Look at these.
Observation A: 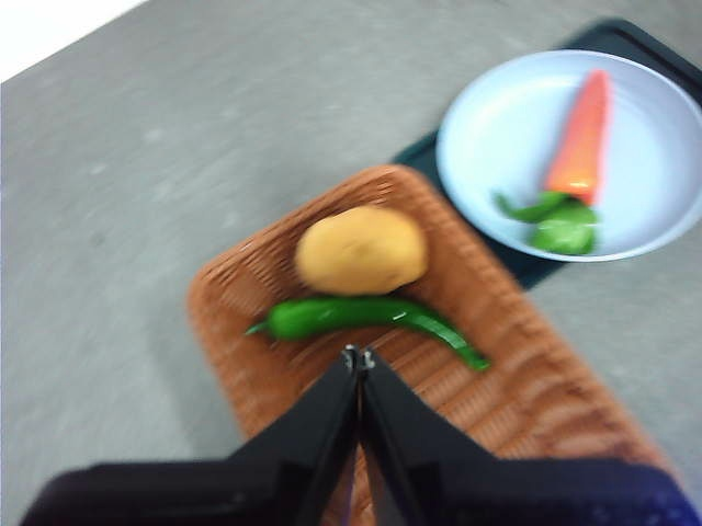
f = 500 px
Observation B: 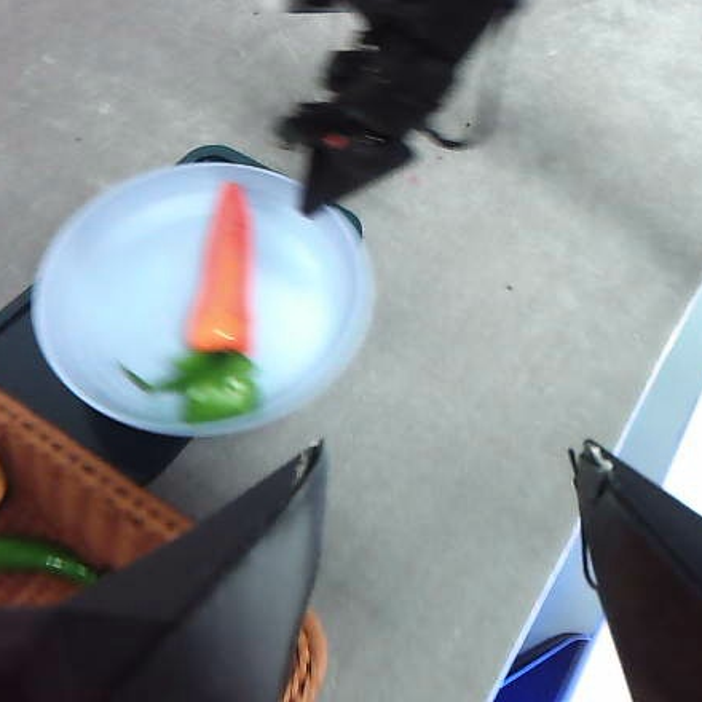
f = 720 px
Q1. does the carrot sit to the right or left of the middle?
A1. left

